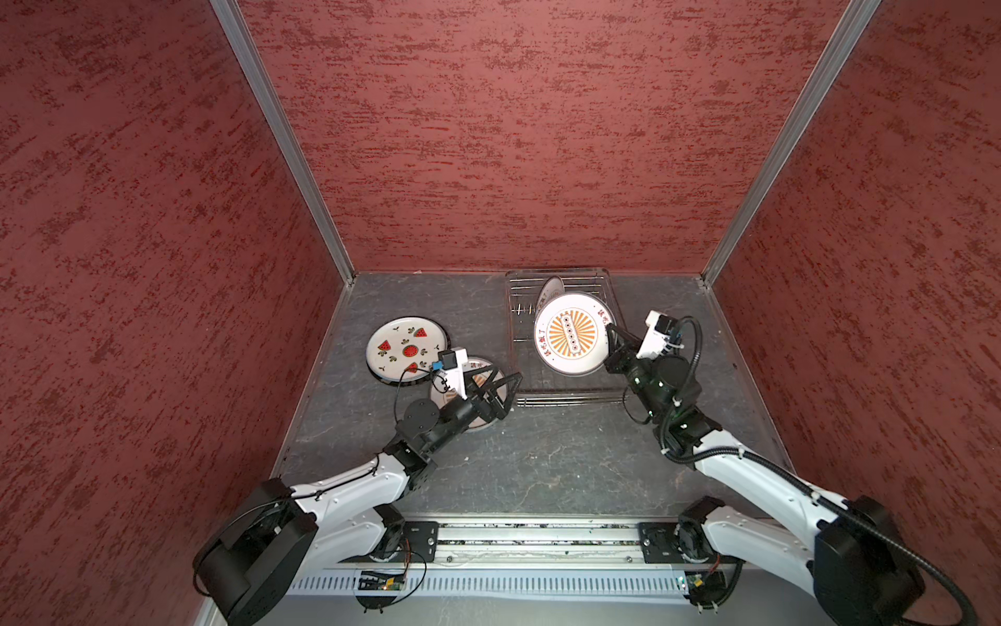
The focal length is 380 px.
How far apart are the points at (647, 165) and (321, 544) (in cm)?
103.7
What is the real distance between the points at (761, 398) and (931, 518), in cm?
42.9
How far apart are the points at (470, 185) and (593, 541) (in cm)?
89.1
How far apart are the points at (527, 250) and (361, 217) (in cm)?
51.0
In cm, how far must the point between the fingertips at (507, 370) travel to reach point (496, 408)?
10.3
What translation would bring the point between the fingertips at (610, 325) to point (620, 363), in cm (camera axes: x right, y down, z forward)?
0.0, 6.9, -7.8
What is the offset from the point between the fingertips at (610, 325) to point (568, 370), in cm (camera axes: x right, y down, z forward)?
-8.6, 9.6, 1.5
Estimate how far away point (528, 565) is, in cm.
73.8
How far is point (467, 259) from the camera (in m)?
1.245
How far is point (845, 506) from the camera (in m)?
0.439
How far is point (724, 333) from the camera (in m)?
1.167
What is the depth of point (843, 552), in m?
0.401
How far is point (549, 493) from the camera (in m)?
0.820
